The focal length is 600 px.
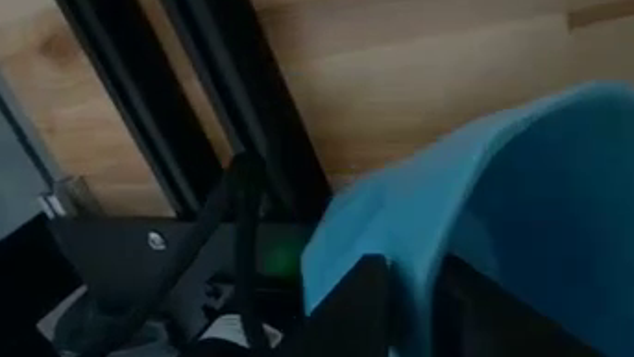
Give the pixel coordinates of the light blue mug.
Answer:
(596,269)

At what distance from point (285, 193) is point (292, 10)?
0.068 m

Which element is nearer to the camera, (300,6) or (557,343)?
(557,343)

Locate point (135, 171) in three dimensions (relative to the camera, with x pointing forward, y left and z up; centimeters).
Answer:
(31.0, 9.1, 0.4)

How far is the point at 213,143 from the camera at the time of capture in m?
0.264

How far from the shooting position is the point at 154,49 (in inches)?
9.83

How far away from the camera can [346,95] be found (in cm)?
20.9

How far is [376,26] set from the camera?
0.616ft

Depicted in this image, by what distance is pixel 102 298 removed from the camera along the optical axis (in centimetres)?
34.6

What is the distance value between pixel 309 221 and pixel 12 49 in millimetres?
188

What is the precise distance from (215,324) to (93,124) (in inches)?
4.66

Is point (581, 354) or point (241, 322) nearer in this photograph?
point (581, 354)

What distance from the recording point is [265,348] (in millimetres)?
237

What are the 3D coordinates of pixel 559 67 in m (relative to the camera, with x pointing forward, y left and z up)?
(0.162, -0.067, 0.031)

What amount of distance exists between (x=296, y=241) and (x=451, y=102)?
0.081 metres

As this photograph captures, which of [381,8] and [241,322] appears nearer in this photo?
[381,8]

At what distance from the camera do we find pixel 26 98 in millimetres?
329

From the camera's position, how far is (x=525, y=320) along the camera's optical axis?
2.97 inches
